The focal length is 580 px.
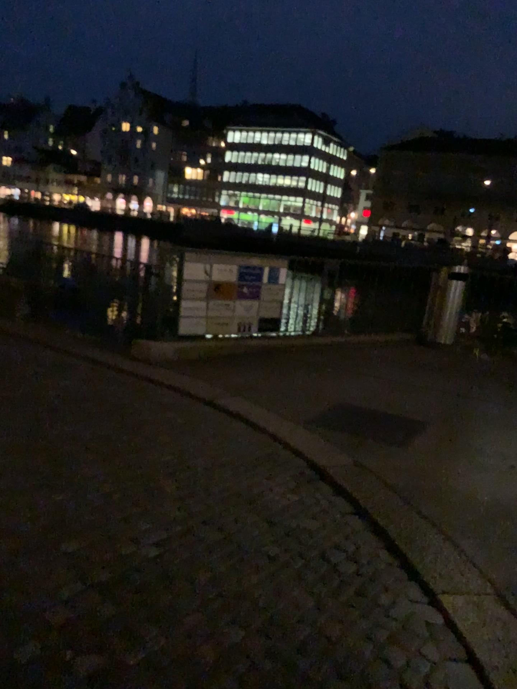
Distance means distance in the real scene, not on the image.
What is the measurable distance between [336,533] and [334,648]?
2.96ft

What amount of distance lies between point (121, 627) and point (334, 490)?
1.72 m

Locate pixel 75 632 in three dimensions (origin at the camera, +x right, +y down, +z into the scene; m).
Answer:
(-0.61, 1.00, 1.95)

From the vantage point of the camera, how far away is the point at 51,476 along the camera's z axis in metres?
3.10

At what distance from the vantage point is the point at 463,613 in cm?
232

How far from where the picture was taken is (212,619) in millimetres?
2104

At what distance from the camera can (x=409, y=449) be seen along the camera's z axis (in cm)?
416

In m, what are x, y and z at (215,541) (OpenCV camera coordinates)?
(-0.19, 0.94, 2.67)

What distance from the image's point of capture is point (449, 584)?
2.52 meters

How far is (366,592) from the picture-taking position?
2.40 metres

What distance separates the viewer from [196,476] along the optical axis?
339 centimetres

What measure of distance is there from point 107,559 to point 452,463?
249 centimetres

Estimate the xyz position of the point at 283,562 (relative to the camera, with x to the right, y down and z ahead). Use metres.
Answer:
(0.11, 1.00, 2.56)

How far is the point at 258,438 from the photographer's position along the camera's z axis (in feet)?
13.9

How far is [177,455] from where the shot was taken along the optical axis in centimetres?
369
